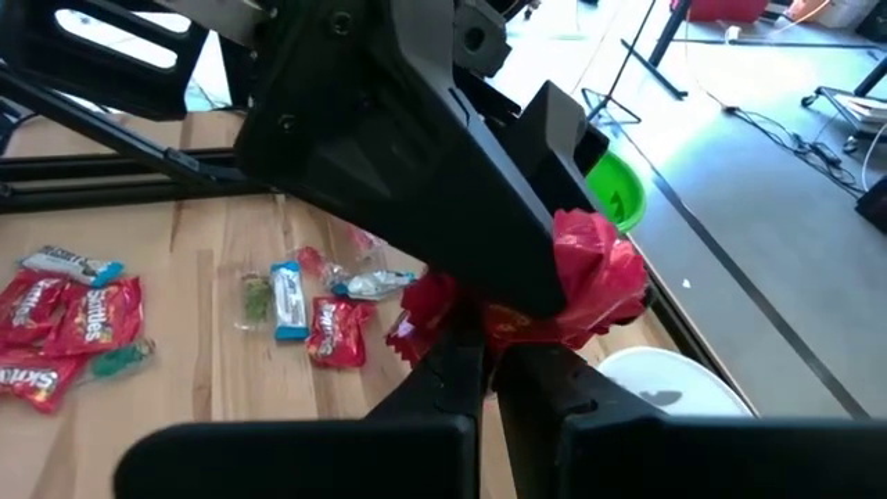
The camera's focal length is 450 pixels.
Operator: Determine the physical width of the red candy seen at x=337, y=351. Roughly is fine.
Robot: Just about 5 cm.
Operator: How long is the red candy seen at x=337, y=351 at its longest point? Roughly is fine.
Robot: I'd guess 7 cm.
Operator: Work out how far the red wrapper seen at x=100, y=325 is from the camera's viewpoint. Roughly is fine.
Robot: Depth: 42 cm.
Operator: How far is the red candy seen at x=337, y=351 from me, looking through this camera? Roughly is fine.
Robot: The red candy seen at x=337, y=351 sits about 44 cm away.
